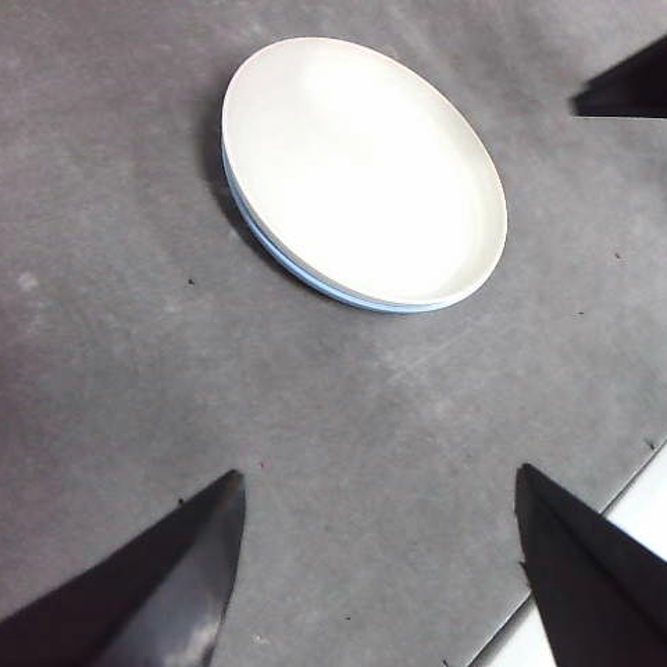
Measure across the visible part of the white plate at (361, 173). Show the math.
Real size: about 21.0 cm
Edges: (231, 82), (494, 266)
Apparent size = sqrt((494 - 231)^2 + (266 - 82)^2) = 321 px
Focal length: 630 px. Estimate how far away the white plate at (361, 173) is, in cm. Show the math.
Depth = focal length * real size / apparent size = 630 * 21.0 / 321 = 41.2 cm
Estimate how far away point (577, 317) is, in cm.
48.3
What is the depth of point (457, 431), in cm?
39.3
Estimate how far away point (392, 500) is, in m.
0.355
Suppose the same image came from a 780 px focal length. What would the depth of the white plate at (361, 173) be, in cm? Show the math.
Depth = focal length * real size / apparent size = 780 * 21.0 / 321 = 51.0 cm
